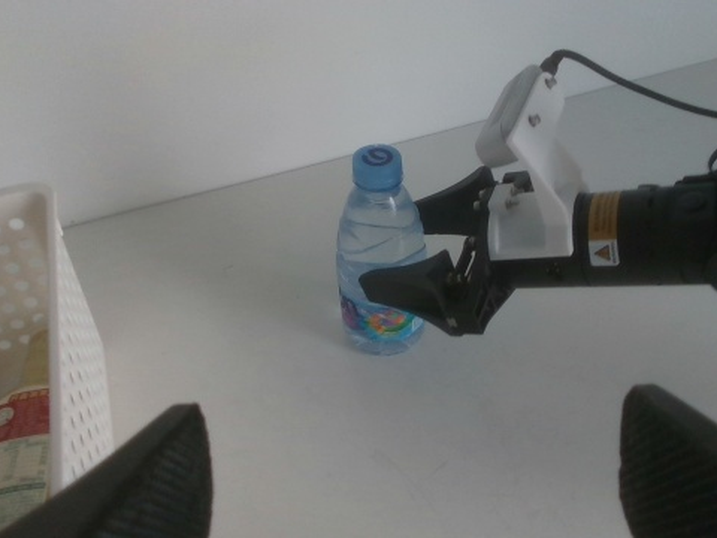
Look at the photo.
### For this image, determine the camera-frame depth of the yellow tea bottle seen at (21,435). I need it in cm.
38.2 centimetres.

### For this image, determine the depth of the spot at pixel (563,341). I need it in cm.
49.1 centimetres.

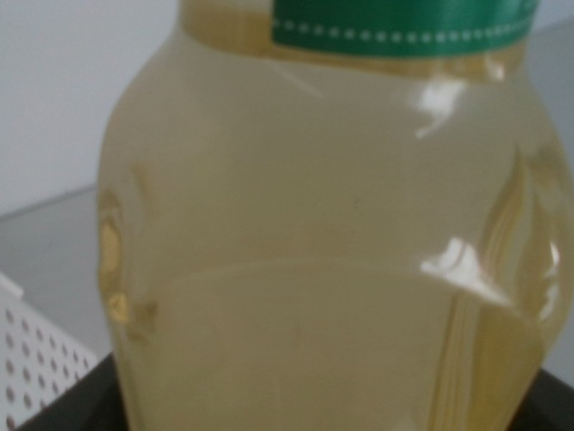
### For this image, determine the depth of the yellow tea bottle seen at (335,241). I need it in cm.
27.7 centimetres.

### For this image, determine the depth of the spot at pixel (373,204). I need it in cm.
32.4 centimetres.

